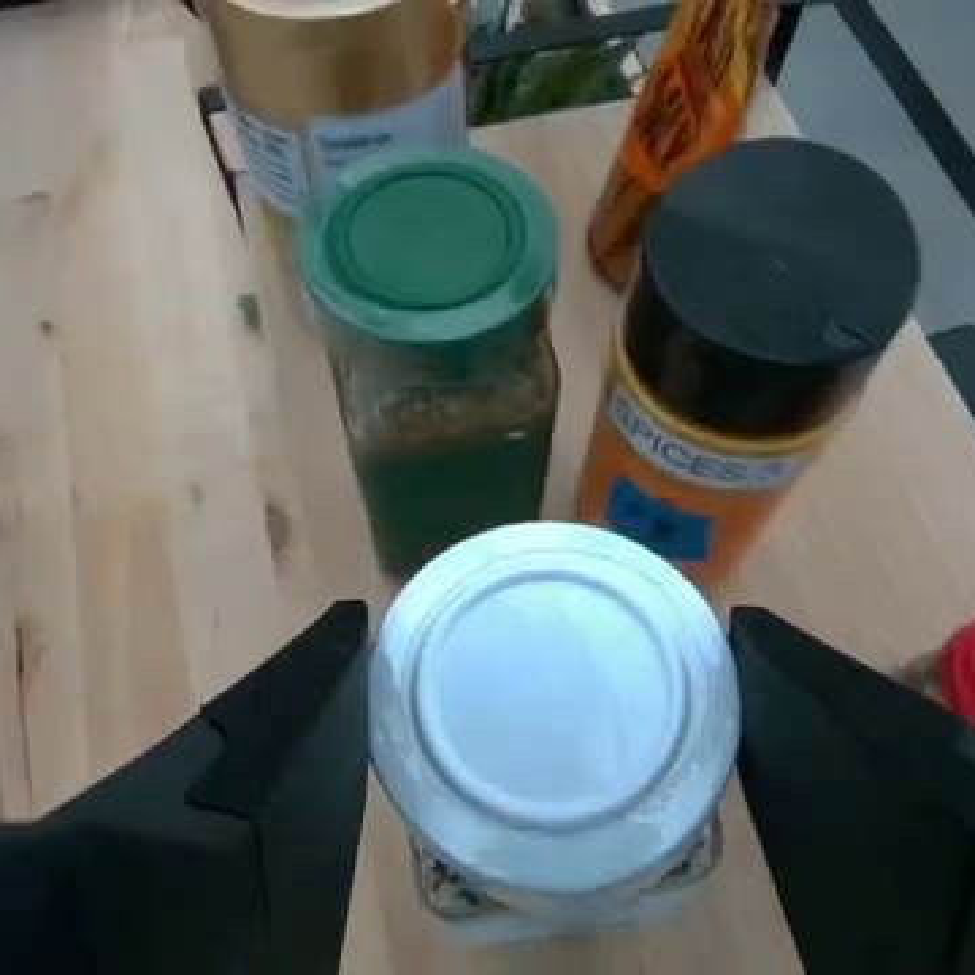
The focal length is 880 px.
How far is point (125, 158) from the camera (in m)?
0.503
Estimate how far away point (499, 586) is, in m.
0.107
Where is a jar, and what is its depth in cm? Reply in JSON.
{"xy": [426, 242], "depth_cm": 14.6}
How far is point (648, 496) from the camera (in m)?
0.179
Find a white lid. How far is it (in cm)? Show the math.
Location: (553, 678)
Edges: (555, 524), (555, 892)
Size in pixels = 892 − 524 = 368 px
True size ≈ 4.3 cm
Distance = focal length × true size / size in pixels = 880 × 4.3 / 368 = 10.3 cm
